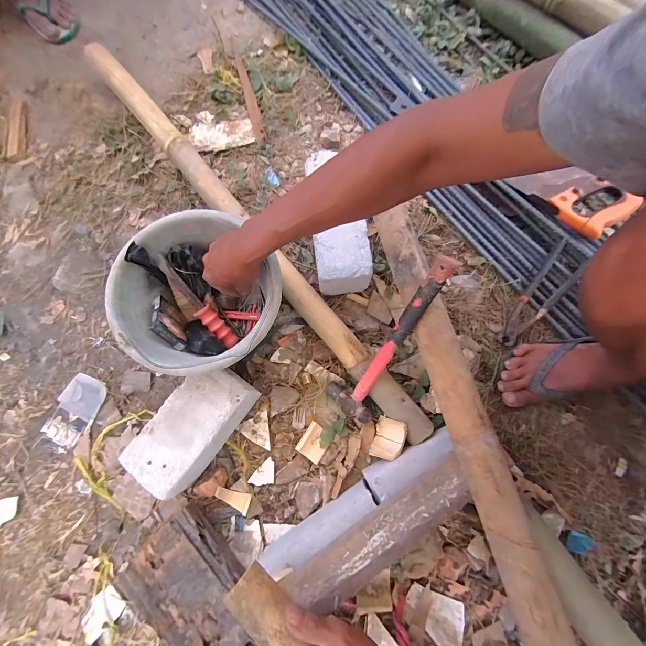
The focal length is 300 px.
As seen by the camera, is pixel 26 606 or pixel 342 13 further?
pixel 342 13

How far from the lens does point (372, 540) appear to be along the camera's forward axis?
0.395m

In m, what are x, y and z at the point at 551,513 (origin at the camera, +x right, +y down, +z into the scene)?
(0.376, 0.314, 0.491)

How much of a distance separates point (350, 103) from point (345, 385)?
67.3 centimetres

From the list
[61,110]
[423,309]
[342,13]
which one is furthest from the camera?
[342,13]

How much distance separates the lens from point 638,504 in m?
0.500

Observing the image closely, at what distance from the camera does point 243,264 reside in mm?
410

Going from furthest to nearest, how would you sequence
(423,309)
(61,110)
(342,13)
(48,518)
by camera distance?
(342,13) → (61,110) → (48,518) → (423,309)

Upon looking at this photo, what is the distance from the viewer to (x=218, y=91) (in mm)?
707

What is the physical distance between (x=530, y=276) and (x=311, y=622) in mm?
662

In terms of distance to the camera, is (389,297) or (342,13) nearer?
(389,297)

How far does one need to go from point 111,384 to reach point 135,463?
0.195 meters

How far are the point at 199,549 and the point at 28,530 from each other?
0.323 m

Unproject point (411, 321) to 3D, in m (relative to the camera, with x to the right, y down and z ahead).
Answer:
(0.136, -0.002, 0.458)

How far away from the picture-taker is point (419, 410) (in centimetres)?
52.1

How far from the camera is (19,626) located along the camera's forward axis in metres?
0.477

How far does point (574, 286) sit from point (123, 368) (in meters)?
0.873

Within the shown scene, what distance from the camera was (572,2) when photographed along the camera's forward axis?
25.95 inches

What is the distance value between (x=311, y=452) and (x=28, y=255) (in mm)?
704

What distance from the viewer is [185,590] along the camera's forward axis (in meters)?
0.432

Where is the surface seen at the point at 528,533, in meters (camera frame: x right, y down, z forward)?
(0.263, 0.270, 0.383)

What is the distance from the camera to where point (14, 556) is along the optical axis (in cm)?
49.7
